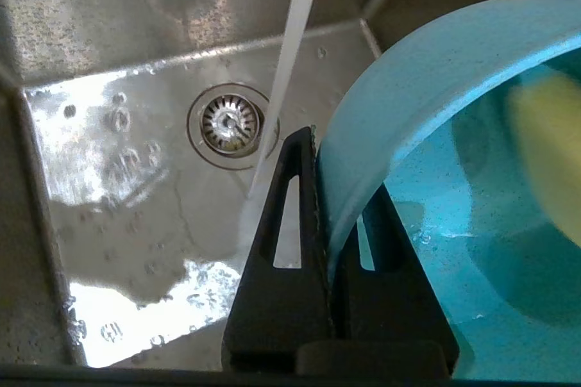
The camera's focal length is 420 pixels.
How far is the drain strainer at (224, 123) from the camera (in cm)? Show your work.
True size ~ 10.9 cm
Endpoints: (216, 165), (233, 84)
Size in pixels = sqrt((233 - 216)**2 + (165 - 84)**2) = 83 px
Distance from the camera = focal length * true size / size in pixels = 420 * 10.9 / 83 = 55.2 cm
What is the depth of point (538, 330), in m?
0.156
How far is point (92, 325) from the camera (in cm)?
43.3
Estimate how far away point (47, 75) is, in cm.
47.6
